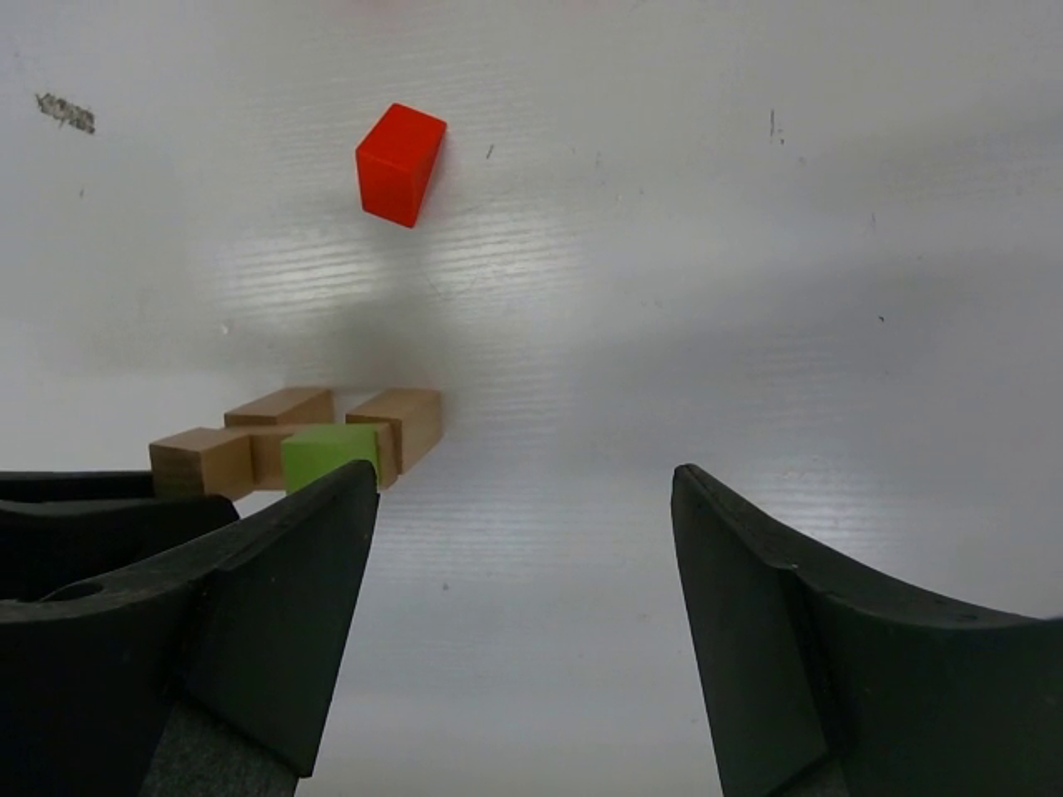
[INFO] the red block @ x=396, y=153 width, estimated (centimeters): 3.1
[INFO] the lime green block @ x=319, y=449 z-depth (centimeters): 22.6
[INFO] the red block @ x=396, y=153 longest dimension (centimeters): 4.7
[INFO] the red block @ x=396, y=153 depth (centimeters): 26.4
